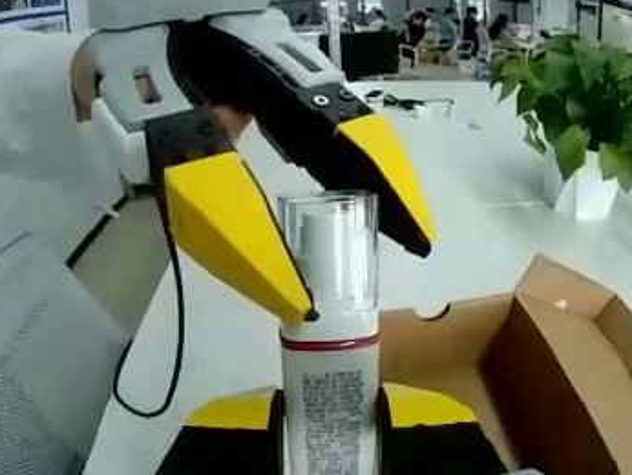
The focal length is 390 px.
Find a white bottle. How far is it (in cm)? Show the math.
Pixel: (331, 227)
Edge pixels: (282, 358), (377, 356)
Apparent size = √((377 - 282)² + (358 - 356)²) = 95 px
Physical size ≈ 2.7 cm
Distance = focal length · physical size / apparent size = 390 · 2.7 / 95 = 11.1 cm
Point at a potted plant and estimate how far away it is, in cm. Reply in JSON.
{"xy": [607, 117], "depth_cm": 41.9}
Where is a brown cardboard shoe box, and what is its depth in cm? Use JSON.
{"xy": [570, 390], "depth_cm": 20.8}
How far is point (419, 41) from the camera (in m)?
5.381
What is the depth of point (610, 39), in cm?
446.9
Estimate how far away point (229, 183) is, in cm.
9.2
